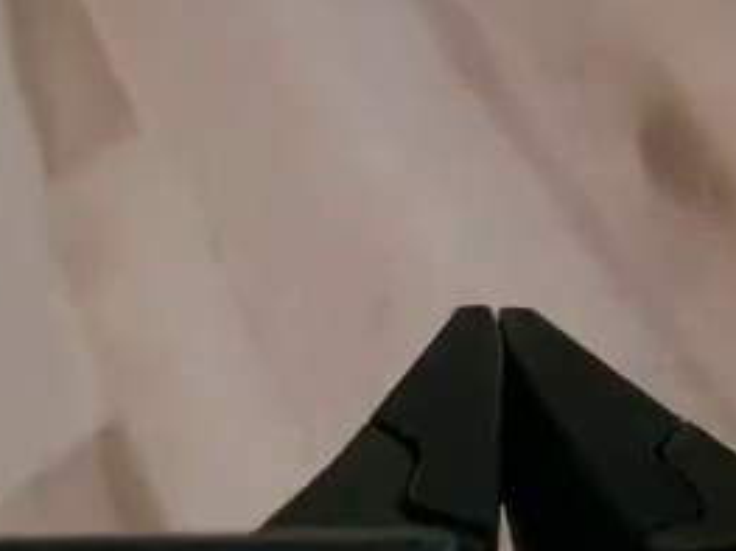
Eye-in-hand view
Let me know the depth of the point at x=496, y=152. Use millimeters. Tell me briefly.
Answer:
228 mm or so.
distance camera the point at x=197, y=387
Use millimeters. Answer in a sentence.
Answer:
Its depth is about 235 mm.
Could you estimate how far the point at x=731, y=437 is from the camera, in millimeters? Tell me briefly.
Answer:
About 199 mm.
